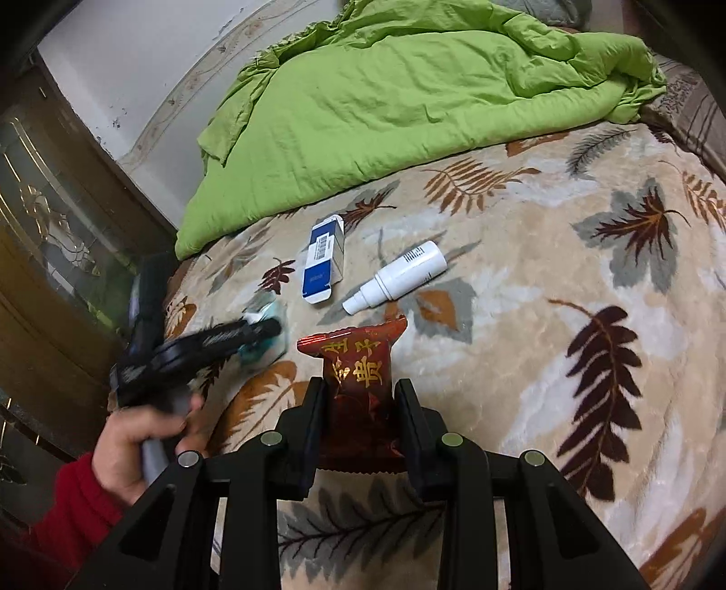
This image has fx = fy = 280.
Dragging both straight at the camera, does the tissue pack reach it after the dark red wrapper? Return JSON.
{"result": "yes"}

Looking through the back of a transparency of this image, is the white spray bottle @ (399, 277) on the left or right of the tissue pack? Return JSON.
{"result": "left"}

Which way should I push the white spray bottle @ (399, 277) to get it farther from the tissue pack: left or right, from the camera's view? Return JSON.
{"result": "right"}

Of the white spray bottle @ (399, 277) and the dark red wrapper, is the dark red wrapper the one that isn't nearer the camera? Return JSON.
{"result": "no"}

